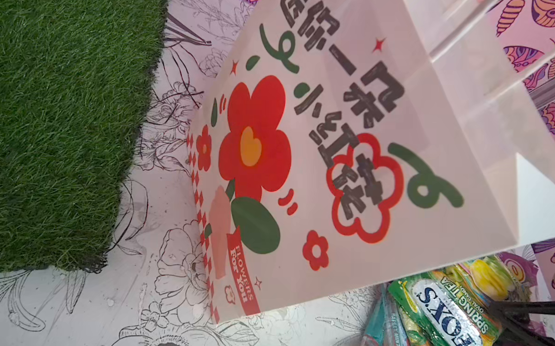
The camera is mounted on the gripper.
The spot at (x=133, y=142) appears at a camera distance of 12.9 in.
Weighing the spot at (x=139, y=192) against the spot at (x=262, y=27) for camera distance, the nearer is the spot at (x=262, y=27).
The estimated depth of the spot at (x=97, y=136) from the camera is 12.2 in.
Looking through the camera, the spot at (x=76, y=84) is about 12.7 in away.
